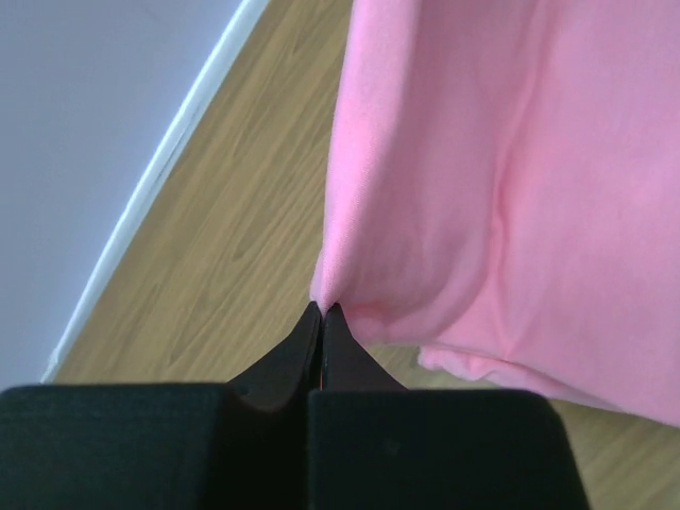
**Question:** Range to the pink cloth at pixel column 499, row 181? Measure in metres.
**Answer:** 0.208 meters.

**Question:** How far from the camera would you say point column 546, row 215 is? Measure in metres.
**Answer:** 0.196 meters.

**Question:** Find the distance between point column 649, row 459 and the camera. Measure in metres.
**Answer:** 0.178 meters.

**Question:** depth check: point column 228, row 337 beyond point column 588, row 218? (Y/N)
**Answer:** Y.

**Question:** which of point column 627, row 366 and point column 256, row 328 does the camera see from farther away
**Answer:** Point column 256, row 328.

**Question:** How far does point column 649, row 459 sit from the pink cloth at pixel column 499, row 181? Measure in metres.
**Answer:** 0.140 meters.

